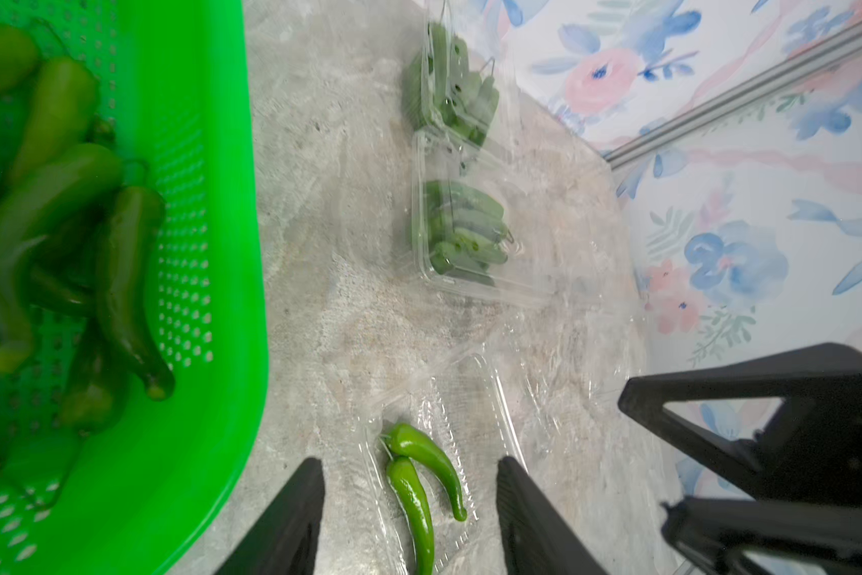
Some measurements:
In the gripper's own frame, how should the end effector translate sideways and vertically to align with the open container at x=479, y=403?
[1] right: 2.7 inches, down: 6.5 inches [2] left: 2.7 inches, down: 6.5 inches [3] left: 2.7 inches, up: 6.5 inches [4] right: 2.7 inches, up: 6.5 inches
1
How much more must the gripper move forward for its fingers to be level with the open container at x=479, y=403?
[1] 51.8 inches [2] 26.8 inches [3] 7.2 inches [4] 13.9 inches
3
